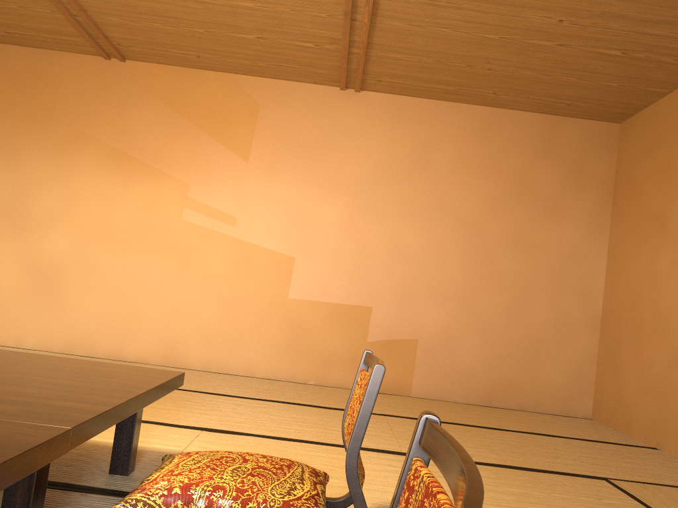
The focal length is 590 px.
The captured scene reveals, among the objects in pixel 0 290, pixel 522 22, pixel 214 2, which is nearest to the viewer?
pixel 522 22

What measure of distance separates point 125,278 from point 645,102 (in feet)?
14.2

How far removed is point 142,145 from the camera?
16.1 ft

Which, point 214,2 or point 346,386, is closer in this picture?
point 214,2

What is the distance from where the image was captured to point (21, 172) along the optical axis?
4.88 m

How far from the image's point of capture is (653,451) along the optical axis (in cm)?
376

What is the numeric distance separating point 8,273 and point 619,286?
4943 mm

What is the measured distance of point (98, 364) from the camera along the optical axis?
7.14ft

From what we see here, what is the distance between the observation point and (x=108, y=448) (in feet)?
7.69

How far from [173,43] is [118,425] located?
3363mm

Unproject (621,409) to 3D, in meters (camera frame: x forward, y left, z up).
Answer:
(4.39, -2.11, -1.07)

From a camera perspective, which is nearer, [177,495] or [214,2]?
[177,495]

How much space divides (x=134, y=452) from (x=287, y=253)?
9.54 feet

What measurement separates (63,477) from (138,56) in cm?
385

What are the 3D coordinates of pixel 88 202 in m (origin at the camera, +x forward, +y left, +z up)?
(4.88, 2.08, 0.52)

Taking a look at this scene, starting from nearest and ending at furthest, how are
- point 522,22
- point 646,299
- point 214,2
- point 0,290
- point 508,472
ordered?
point 508,472 → point 522,22 → point 214,2 → point 646,299 → point 0,290

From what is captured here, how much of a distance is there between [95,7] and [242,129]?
1397 mm

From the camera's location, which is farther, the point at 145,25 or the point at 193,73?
the point at 193,73

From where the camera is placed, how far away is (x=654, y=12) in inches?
128

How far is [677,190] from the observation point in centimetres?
401

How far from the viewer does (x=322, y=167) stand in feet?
16.2

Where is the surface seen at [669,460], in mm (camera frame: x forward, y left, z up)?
(3546, -1994, -1175)

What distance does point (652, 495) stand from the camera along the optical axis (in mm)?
2672
